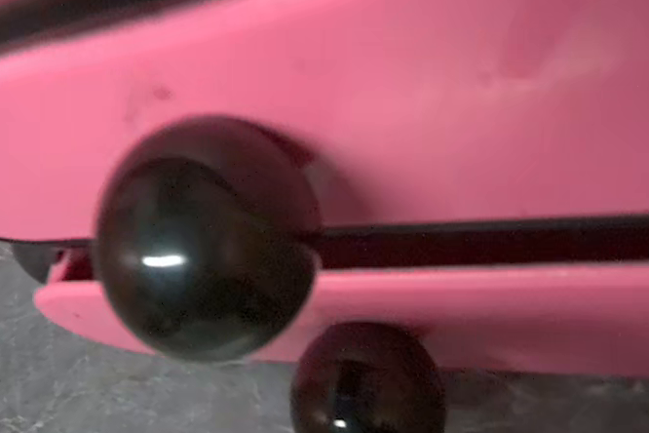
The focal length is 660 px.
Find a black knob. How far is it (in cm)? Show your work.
Location: (365, 388)
Edge pixels: (291, 407), (443, 407)
Apparent span = 443 - 291 = 152 px
Actual span ≈ 2.8 cm
Distance from the camera = focal length * actual span / apparent span = 660 * 2.8 / 152 = 12.2 cm
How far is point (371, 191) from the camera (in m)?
0.092
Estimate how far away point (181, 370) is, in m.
0.198
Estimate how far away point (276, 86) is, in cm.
7.5
